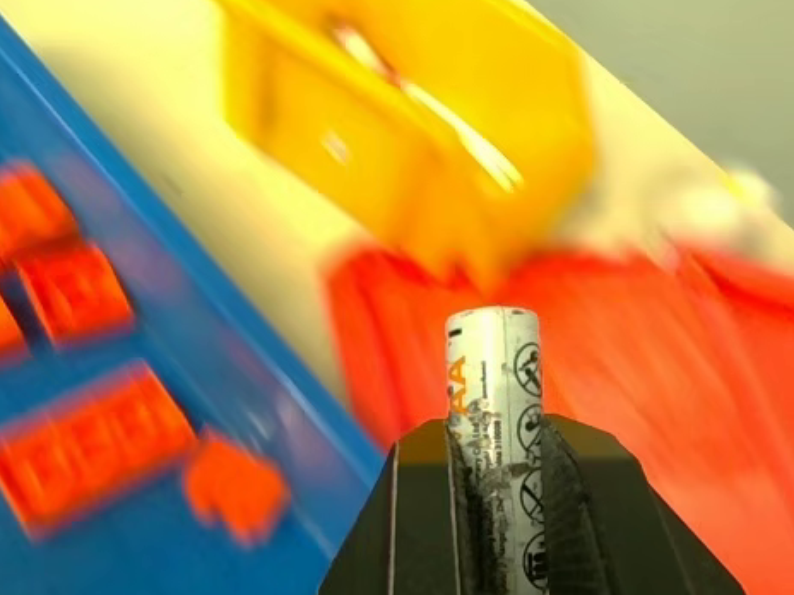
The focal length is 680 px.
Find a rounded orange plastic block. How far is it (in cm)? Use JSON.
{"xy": [76, 291], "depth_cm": 25.2}
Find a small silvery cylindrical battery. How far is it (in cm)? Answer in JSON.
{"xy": [493, 342], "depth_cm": 9.4}
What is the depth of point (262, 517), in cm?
23.0
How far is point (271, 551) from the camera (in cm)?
22.6
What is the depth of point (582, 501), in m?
0.070
